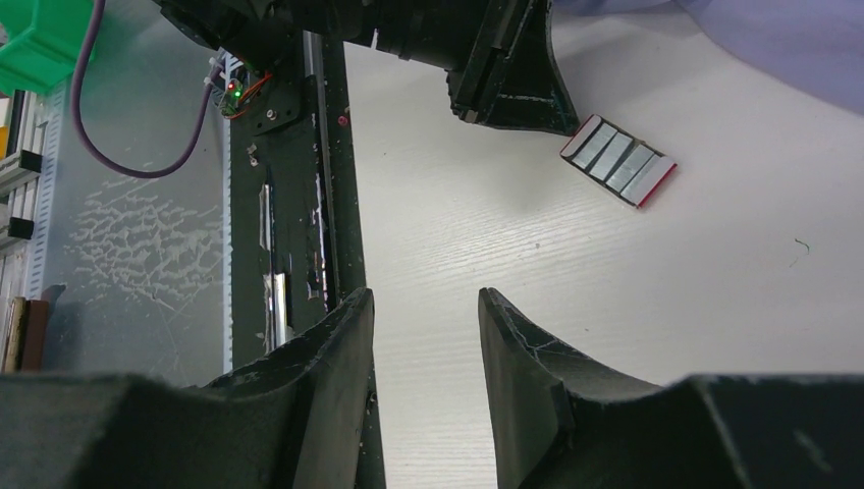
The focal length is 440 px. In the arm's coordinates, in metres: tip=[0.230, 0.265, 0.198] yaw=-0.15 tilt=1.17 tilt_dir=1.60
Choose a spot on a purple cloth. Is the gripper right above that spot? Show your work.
Purple cloth: at (796, 38)
Spot straight below the gripper: (530, 328)
Gap right in the picture ≈ 0.177 m
Gap up in the picture ≈ 0.167 m
Picture right, in the arm's axes = (cos(yaw), sin(yaw)) = (cos(-0.15), sin(-0.15)) = (0.989, -0.149)
Picture up, in the arm's axes = (-sin(yaw), cos(yaw)) = (0.149, 0.989)
Move = gap right * picture right + gap up * picture up = 0.177 * (0.989, -0.149) + 0.167 * (0.149, 0.989) = (0.200, 0.139) m
Goal = tip + move = (0.230, 0.265) + (0.200, 0.139) = (0.430, 0.404) m
Distance to move = sqrt(0.200^2 + 0.139^2) = 0.244 m
Lined up (within 0.02 m)? 0.244 >= 0.02, so no
